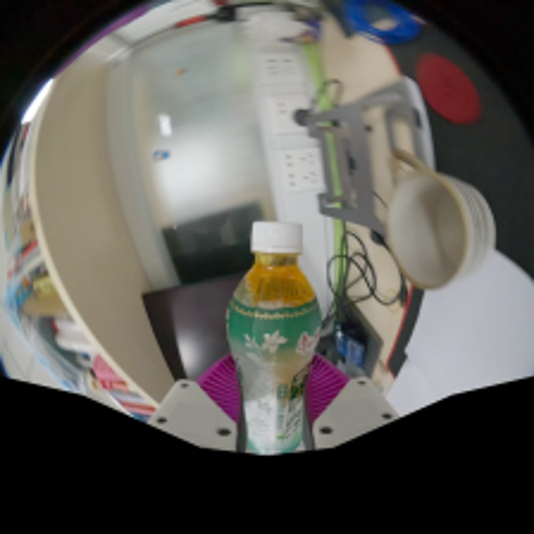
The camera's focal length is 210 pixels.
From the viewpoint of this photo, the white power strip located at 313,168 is 0.360 m away.
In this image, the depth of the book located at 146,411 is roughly 0.434 m.
